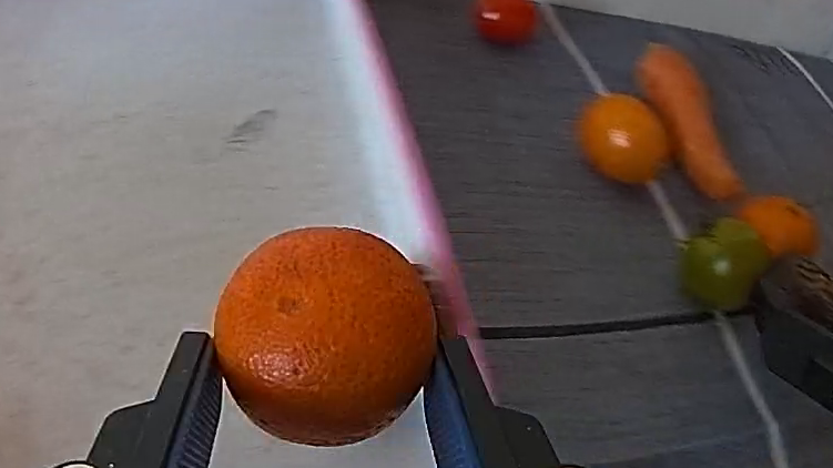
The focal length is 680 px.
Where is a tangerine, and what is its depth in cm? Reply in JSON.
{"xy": [326, 334], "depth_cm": 10.2}
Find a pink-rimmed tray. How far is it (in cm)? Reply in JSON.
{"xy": [389, 113], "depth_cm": 22.6}
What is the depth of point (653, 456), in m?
0.173
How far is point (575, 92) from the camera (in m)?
0.303
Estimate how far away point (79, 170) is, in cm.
22.4
